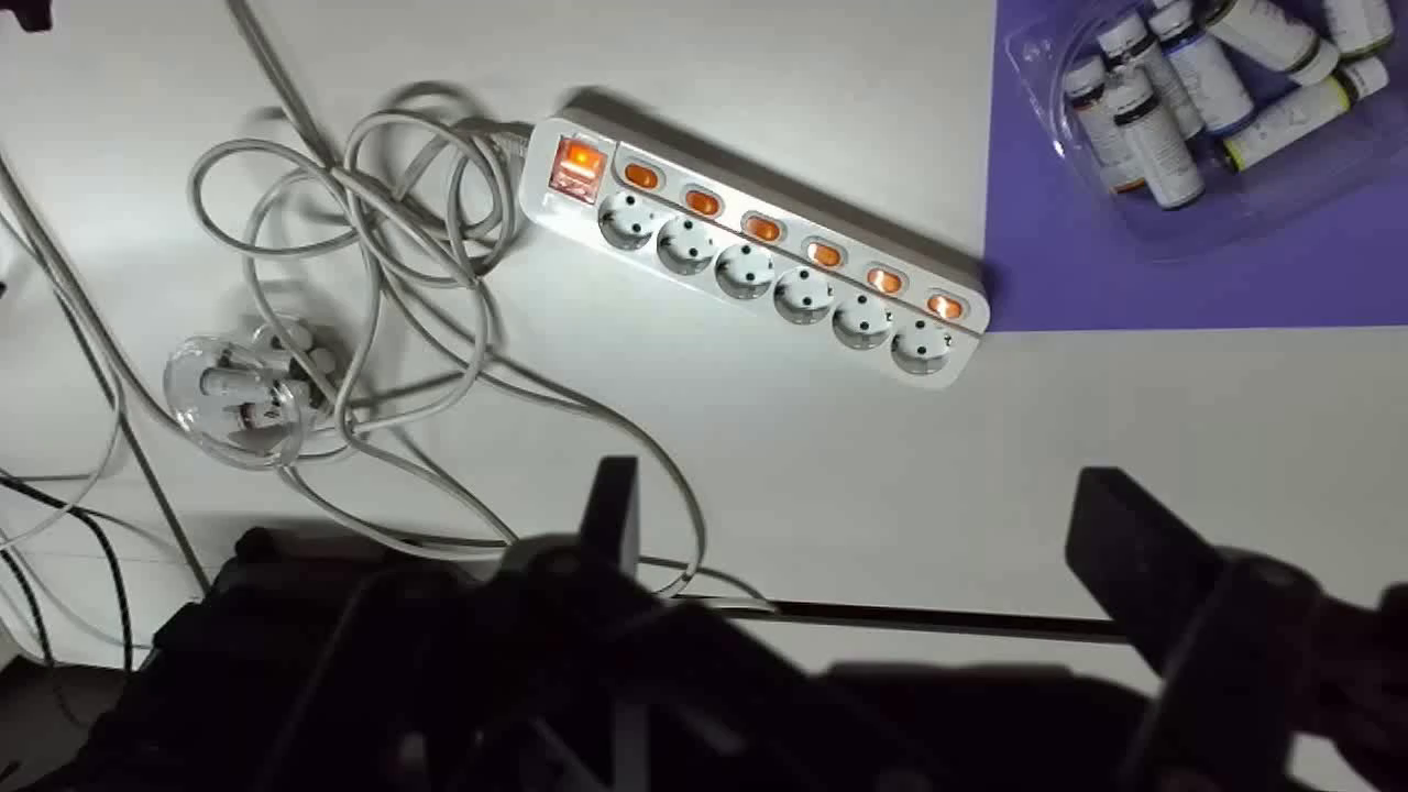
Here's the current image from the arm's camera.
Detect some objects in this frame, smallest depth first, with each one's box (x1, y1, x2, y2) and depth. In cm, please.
small white-capped bottle: [1219, 57, 1389, 172]; 42.1 cm
small white-capped bottle: [1148, 0, 1256, 136]; 42.4 cm
small white-capped bottle: [1097, 11, 1204, 139]; 42.6 cm
small white-capped bottle: [1106, 68, 1206, 210]; 44.4 cm
small white-capped bottle: [1063, 56, 1145, 194]; 44.8 cm
clear plastic tray: [1005, 0, 1408, 262]; 45.6 cm
purple sheet: [985, 0, 1408, 331]; 52.1 cm
white power strip: [519, 108, 990, 388]; 52.1 cm

